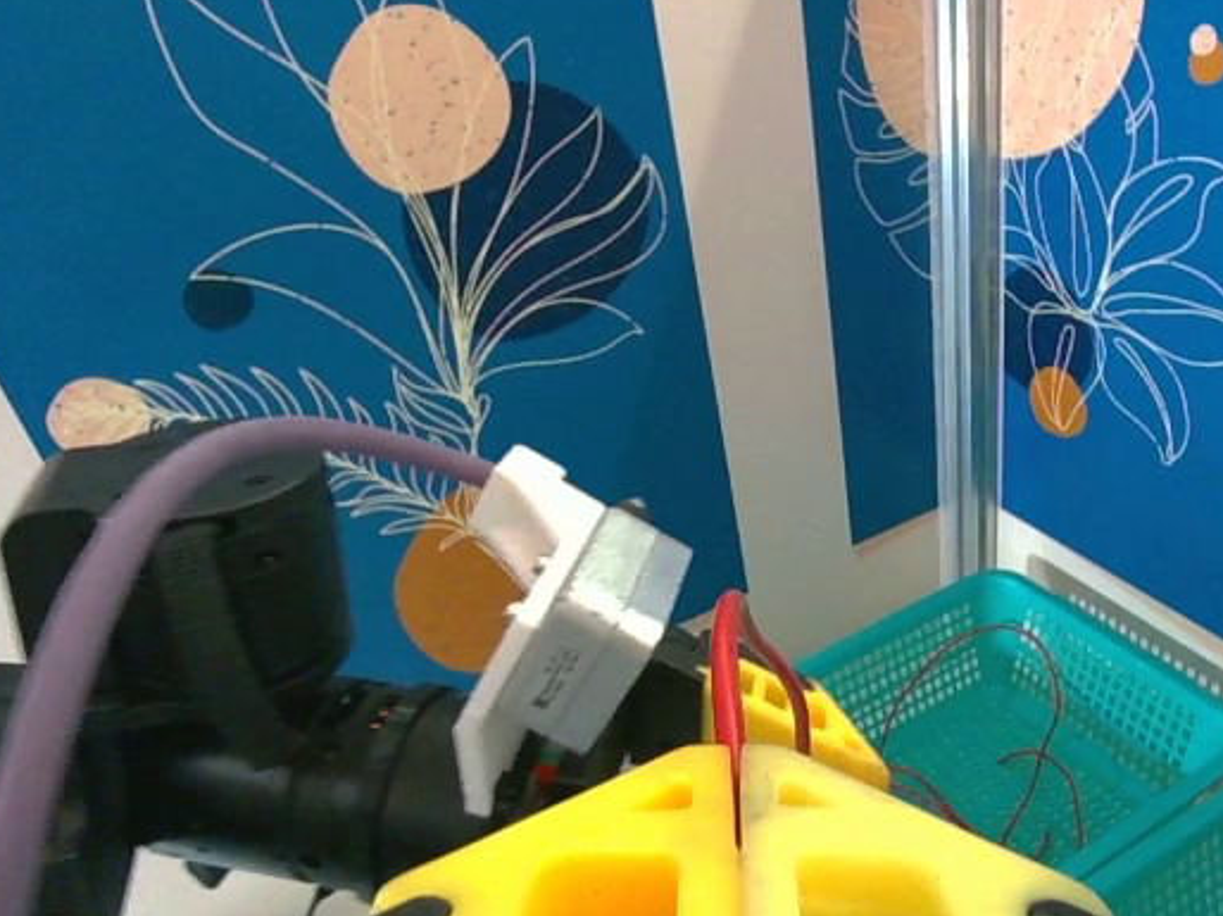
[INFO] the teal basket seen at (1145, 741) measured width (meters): 0.259
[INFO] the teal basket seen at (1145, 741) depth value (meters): 0.710
